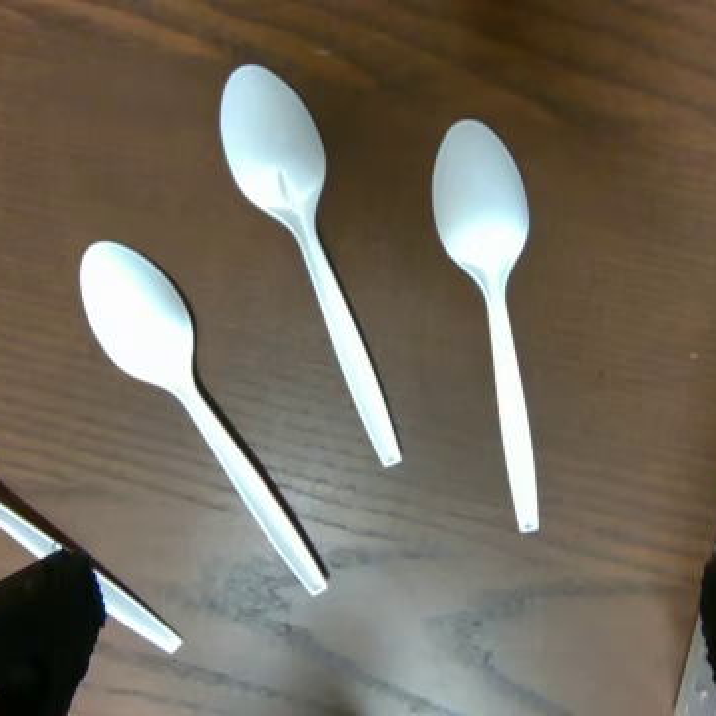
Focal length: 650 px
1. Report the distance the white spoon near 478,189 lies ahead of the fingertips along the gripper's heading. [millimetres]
186 mm
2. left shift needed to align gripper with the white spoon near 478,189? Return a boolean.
False
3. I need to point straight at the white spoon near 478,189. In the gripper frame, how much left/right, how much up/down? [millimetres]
Right: 34 mm, up: 20 mm
